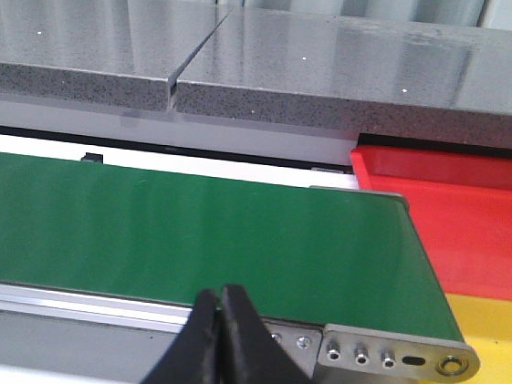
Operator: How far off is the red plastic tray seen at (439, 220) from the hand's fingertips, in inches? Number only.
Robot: 16
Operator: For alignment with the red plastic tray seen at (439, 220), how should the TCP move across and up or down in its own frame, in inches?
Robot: 9 to the right; 4 down
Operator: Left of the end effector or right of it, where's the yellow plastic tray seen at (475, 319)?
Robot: right
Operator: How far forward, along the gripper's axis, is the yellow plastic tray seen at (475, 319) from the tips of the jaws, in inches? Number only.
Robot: 7
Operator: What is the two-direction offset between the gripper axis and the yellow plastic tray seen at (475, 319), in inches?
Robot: 7 to the right; 5 down
